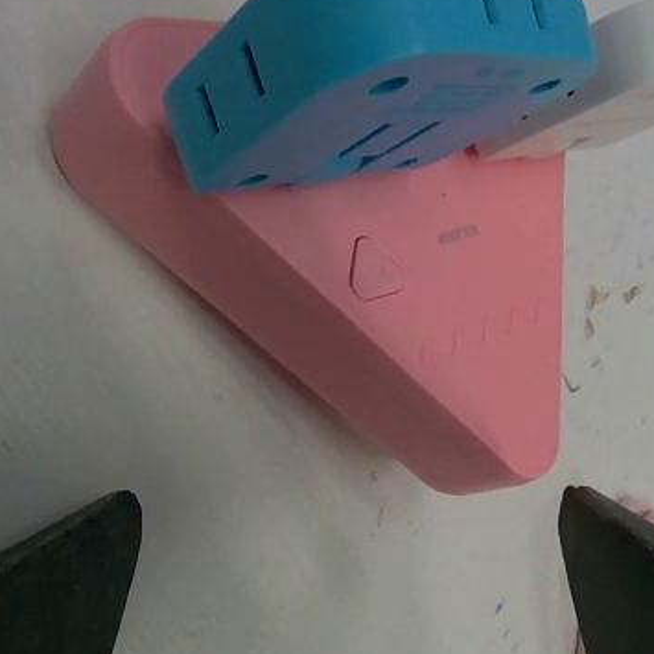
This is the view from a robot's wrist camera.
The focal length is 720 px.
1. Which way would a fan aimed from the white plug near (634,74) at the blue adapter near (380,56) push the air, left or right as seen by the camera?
left
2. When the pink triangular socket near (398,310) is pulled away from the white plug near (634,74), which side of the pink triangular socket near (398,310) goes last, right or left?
right
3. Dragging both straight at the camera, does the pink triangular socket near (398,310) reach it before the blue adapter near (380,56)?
no
